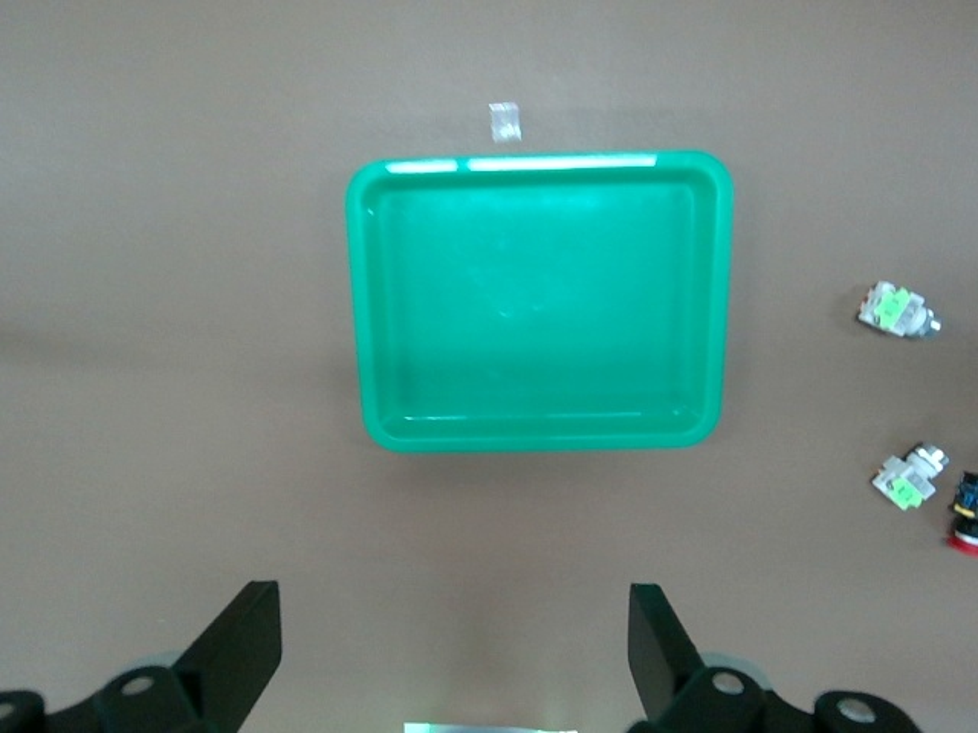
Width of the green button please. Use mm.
40 millimetres.

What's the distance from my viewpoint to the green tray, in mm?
557 millimetres.

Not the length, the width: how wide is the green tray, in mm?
337 millimetres.

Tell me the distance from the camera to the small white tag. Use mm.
518 millimetres.

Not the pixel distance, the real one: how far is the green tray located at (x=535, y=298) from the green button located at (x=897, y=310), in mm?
333 millimetres.

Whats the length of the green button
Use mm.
77 millimetres.

